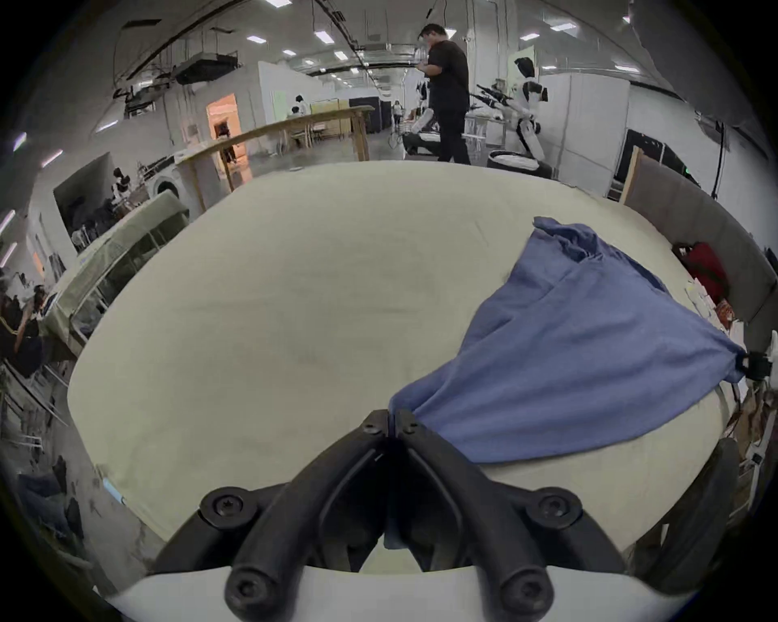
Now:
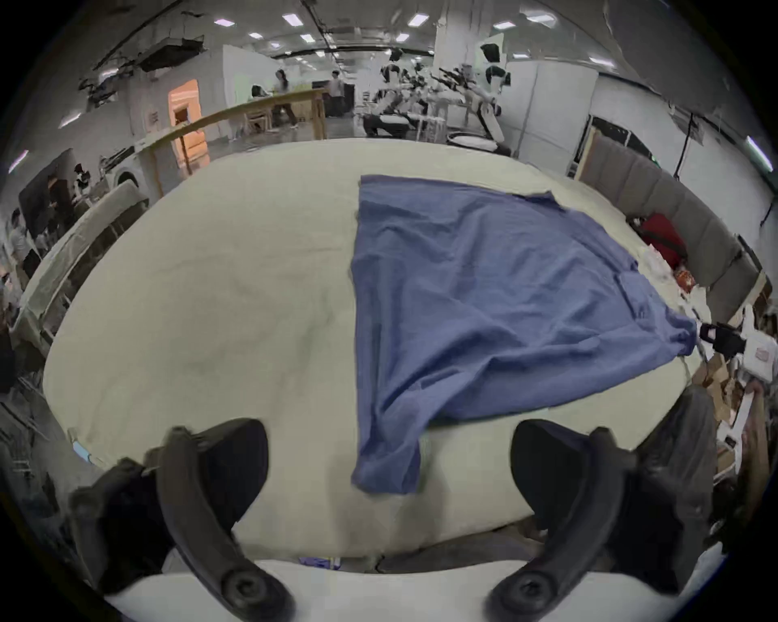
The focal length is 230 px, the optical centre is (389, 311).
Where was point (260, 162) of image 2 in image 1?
[305, 186]
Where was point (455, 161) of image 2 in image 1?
[509, 191]
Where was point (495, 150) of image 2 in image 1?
[537, 169]
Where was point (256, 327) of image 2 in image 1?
[323, 409]
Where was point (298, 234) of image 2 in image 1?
[360, 287]
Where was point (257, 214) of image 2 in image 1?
[309, 252]
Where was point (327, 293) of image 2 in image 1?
[402, 372]
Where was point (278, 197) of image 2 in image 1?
[331, 232]
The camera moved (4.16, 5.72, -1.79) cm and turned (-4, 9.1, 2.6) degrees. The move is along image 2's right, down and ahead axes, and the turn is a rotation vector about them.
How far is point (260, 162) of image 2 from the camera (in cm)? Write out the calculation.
Match in image 1: (305, 186)
Lens distortion: too large to triangulate
Estimated depth ≈ 57.7 cm
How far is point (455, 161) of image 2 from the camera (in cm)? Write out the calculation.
Match in image 1: (509, 191)
Lens distortion: too large to triangulate
Estimated depth ≈ 60.2 cm
